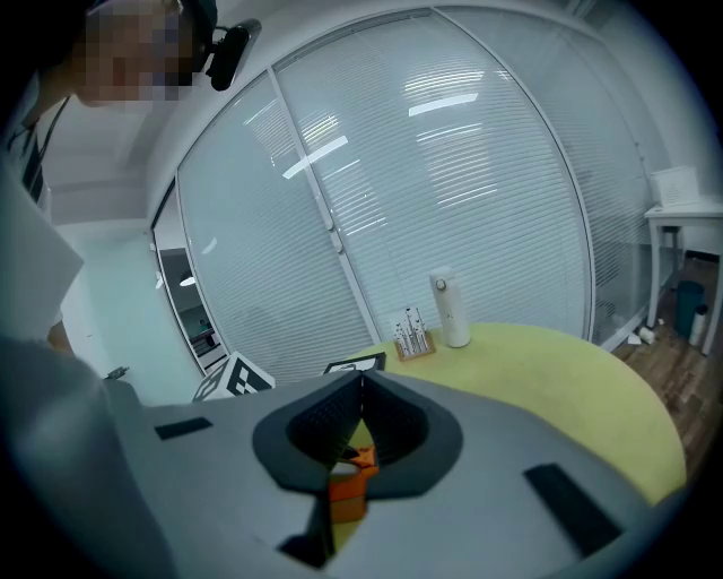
> Is pixel (284, 198) nearer than 100 centimetres to the camera or not?
Yes.
> As seen in the photo, which lies farther from the camera: pixel (207, 346) or pixel (389, 232)?
pixel (207, 346)
> From where the camera sits, does pixel (443, 193) lie nearer than pixel (257, 158)?
Yes.
> Give the 3D distance separating pixel (242, 190) and pixel (389, 232). Report lengths in cm. Leave out the unit.
74.9
> How far is pixel (242, 190) from where the picture was taken (cm)? Leave out the unit.
67.6
> Estimate, in the real 3D scene, the distance from pixel (257, 158) to pixel (298, 224). Report lengths in cm. Leave out the unit.
43.2
> From this vantage point, how far off is pixel (298, 224) (cm)? Leave out the unit.
65.4
